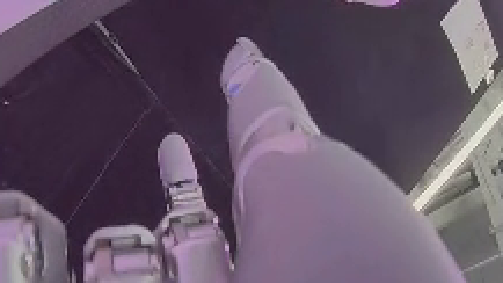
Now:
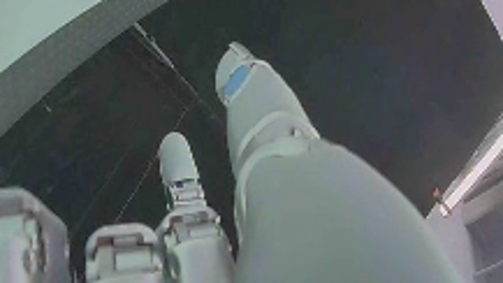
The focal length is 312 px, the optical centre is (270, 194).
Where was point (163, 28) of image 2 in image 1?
[122, 28]
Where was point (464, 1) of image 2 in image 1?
[422, 23]
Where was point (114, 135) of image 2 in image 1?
[71, 132]
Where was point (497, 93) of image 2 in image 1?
[453, 112]
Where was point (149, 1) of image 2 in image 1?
[106, 2]
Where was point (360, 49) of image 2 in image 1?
[318, 61]
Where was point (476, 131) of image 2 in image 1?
[430, 146]
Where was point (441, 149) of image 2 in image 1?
[395, 163]
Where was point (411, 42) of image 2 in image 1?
[369, 58]
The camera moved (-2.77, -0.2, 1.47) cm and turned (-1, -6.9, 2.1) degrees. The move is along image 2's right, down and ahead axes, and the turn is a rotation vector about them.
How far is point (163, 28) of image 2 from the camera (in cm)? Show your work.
In image 1: (122, 28)
Lens distortion: too large to triangulate
Depth by eye ≈ 89.8 cm
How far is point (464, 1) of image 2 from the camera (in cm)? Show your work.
In image 1: (422, 23)
Lens distortion: too large to triangulate
Depth by eye ≈ 91.2 cm
